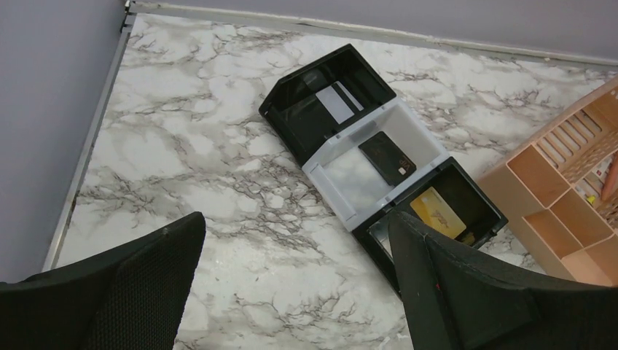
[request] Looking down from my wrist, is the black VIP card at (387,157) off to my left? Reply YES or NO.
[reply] NO
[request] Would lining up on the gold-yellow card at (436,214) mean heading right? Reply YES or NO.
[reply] YES
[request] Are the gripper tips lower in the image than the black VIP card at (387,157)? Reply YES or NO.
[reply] YES
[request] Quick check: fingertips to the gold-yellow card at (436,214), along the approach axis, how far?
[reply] 8 inches
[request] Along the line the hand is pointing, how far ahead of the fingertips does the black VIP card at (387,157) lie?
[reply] 11 inches
